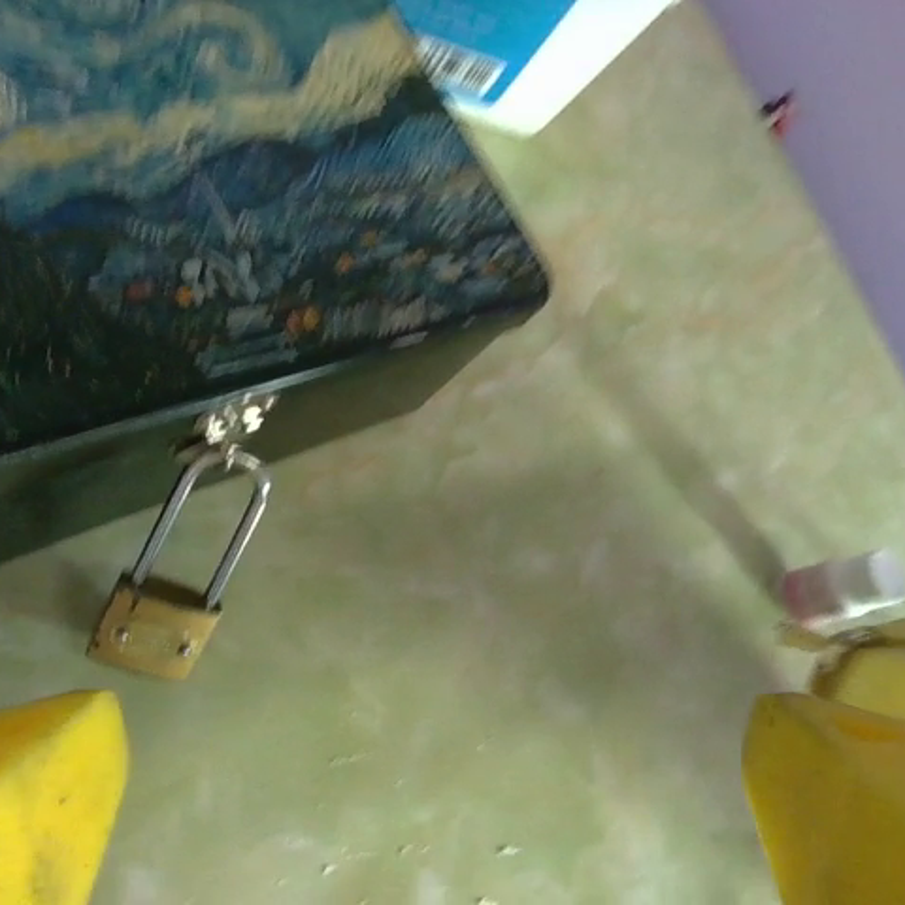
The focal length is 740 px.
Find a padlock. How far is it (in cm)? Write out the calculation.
Location: (157, 623)
Edge pixels: (145, 542), (226, 582)
Apparent size = √((226 - 145)² + (582 - 542)²) = 90 px
True size ≈ 2.6 cm
Distance from the camera = focal length × true size / apparent size = 740 × 2.6 / 90 = 21.4 cm
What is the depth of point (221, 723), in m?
0.23
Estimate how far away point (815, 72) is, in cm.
62.8
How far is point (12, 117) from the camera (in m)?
0.17
